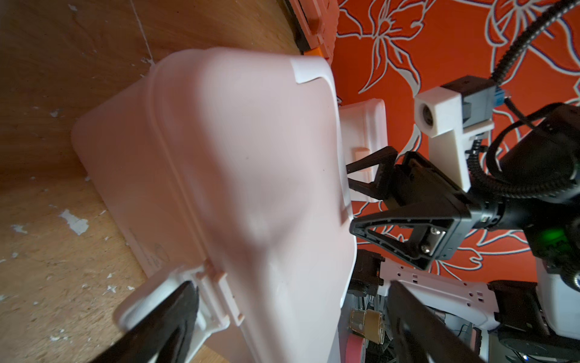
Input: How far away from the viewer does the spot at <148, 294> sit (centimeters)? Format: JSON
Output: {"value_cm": 9.0}
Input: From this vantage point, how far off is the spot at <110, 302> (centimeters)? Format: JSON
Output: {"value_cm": 16.4}
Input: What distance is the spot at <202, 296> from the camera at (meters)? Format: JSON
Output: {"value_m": 0.100}
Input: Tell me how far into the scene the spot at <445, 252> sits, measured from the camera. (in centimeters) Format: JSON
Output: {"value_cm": 18.1}
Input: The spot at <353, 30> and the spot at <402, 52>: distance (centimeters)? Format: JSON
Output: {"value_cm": 16.8}
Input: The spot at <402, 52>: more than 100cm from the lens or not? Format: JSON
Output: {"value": false}
